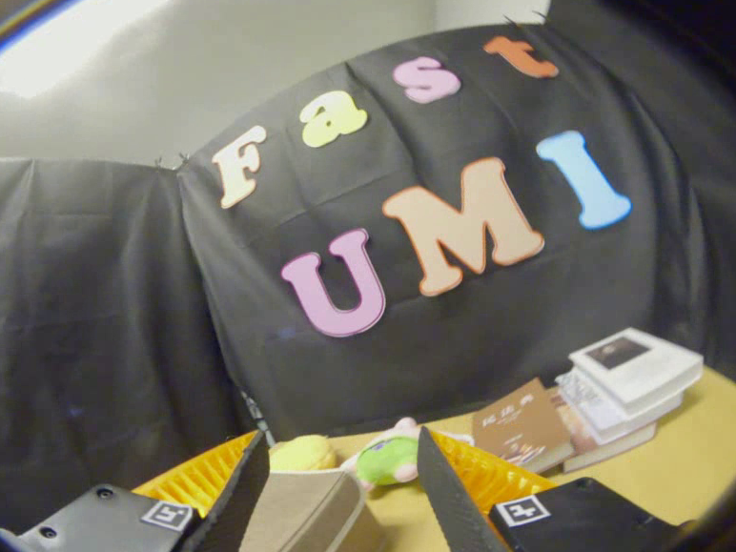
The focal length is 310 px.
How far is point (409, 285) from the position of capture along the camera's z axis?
877mm

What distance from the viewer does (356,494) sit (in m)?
0.285

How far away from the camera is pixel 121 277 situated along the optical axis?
0.810 m

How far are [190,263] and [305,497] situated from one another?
113.9 centimetres

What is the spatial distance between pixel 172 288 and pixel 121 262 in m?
0.230

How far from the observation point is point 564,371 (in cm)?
69.9

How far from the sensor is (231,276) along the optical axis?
1112 mm

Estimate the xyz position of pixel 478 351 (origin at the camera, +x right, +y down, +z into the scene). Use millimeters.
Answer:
(306, 229, 802)

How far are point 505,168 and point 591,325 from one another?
1.758ft

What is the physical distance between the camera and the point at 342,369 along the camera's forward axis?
95.1cm

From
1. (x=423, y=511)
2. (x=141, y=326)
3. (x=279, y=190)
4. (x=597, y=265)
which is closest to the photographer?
(x=423, y=511)

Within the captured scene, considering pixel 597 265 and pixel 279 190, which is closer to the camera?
pixel 597 265

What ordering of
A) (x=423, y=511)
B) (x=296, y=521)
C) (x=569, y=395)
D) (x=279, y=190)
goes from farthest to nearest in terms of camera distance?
(x=279, y=190), (x=569, y=395), (x=423, y=511), (x=296, y=521)

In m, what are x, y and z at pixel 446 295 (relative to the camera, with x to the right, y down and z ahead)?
(0.216, 0.056, 0.838)

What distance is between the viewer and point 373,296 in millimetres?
919

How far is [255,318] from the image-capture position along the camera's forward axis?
106.4 cm

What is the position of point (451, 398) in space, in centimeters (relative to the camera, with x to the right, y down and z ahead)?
(25.0, 40.0, 82.5)

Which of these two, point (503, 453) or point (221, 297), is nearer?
point (503, 453)

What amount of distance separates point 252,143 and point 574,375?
136.9 centimetres

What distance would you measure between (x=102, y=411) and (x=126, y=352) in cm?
23.0

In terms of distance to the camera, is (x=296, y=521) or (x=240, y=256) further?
(x=240, y=256)

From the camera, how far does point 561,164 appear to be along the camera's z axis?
2.295ft

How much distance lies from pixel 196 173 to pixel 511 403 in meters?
1.557
